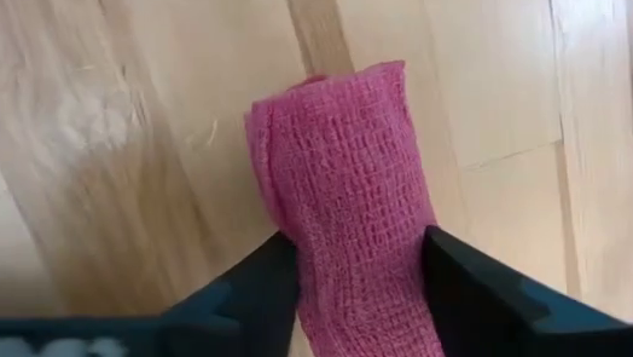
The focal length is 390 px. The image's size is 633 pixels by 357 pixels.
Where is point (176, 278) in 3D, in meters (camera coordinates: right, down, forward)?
(-0.045, 0.032, 0.127)

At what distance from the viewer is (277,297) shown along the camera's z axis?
0.246 ft

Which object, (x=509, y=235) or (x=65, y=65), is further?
(x=509, y=235)

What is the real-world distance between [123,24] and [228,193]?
56mm

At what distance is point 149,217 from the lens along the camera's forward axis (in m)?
0.122

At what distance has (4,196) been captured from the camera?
0.372 feet

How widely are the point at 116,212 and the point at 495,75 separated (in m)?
0.132

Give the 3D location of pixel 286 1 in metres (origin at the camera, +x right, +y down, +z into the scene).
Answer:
(-0.009, -0.053, 0.117)

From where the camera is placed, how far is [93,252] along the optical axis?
0.396ft

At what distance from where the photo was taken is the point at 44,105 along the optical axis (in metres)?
0.111

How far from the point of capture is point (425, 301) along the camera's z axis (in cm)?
9.7

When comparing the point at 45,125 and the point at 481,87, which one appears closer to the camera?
the point at 45,125

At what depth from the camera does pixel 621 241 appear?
0.520 feet

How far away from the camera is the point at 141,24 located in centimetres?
11.1

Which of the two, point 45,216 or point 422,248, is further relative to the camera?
point 45,216

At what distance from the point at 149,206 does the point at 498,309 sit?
0.329ft

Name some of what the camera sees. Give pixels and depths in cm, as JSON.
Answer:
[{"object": "pink woven roll", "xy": [354, 222], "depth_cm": 8.9}]

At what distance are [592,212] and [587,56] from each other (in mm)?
61
